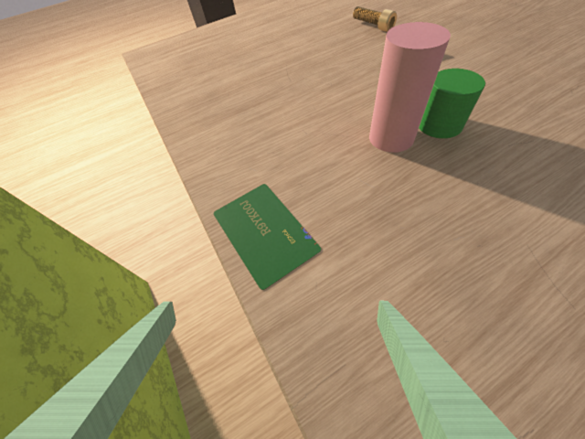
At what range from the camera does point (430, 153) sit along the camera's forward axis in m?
0.240

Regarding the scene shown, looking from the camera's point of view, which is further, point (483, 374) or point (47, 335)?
point (47, 335)

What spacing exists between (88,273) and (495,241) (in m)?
0.757

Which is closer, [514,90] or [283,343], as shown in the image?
[283,343]

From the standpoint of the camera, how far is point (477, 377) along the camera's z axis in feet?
0.471

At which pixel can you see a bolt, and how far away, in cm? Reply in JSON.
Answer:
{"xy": [377, 17], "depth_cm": 37.8}

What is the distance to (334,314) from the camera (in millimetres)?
170

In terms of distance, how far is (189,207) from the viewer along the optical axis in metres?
1.073

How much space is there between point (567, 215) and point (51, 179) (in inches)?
68.59

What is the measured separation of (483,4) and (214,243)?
53.6cm

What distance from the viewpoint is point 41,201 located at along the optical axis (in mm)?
1183

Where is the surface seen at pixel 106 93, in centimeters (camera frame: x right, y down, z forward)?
(-119.7, -80.9, 168.5)

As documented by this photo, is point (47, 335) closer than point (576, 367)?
No

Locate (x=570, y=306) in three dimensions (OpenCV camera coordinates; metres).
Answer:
(0.168, 0.053, 0.158)

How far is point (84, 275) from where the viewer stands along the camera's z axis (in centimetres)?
59.0

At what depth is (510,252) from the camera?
0.181 metres

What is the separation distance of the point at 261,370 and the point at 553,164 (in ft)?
2.433

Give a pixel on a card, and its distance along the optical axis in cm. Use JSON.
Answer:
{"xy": [266, 235], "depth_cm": 20.8}

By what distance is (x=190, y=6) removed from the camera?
5.115ft

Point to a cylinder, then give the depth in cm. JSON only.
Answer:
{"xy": [406, 82], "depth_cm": 19.2}
